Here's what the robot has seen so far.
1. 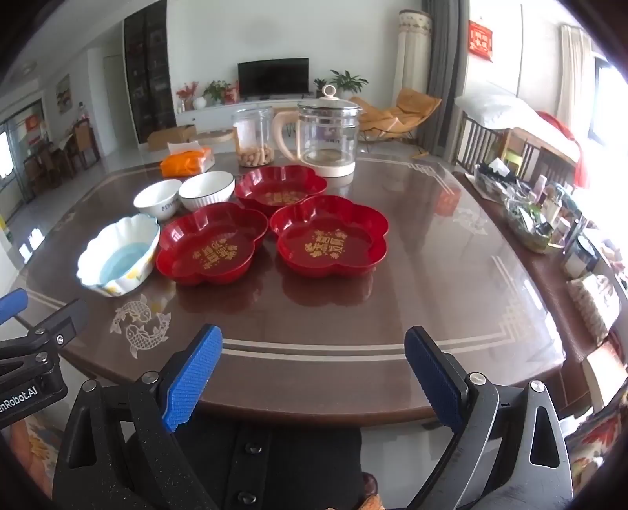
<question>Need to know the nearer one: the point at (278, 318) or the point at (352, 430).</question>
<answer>The point at (352, 430)</answer>
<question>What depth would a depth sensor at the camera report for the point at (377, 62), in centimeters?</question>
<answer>Roughly 207.0 cm</answer>
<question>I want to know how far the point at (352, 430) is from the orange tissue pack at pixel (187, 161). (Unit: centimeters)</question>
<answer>Roughly 68.9 cm</answer>
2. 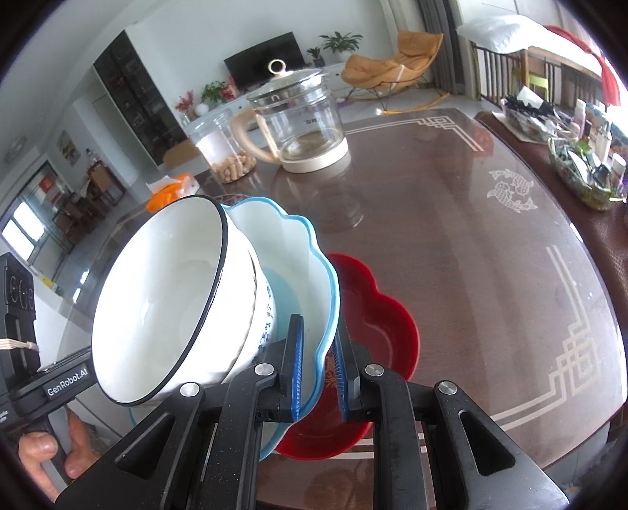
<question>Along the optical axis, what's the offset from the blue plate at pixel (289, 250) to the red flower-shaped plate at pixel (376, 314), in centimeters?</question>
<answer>Roughly 4.8 cm</answer>
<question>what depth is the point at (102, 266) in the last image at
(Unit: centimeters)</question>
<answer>Roughly 57.5 cm</answer>
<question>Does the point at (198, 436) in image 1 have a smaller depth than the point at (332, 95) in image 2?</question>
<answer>Yes</answer>
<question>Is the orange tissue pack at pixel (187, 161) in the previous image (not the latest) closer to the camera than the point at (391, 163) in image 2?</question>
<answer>No</answer>
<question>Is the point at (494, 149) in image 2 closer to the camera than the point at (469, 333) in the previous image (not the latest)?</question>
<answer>No</answer>
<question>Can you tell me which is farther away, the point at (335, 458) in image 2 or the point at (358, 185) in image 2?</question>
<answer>The point at (358, 185) in image 2</answer>
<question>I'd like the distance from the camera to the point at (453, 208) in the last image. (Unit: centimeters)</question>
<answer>Roughly 27.9 cm</answer>
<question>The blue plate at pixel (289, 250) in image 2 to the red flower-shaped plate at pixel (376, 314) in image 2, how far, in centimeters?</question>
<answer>Roughly 9.8 cm</answer>
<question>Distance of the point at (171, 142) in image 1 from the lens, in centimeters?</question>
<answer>Roughly 238.1 cm</answer>
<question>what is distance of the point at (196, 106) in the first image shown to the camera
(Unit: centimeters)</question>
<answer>Roughly 240.1 cm</answer>
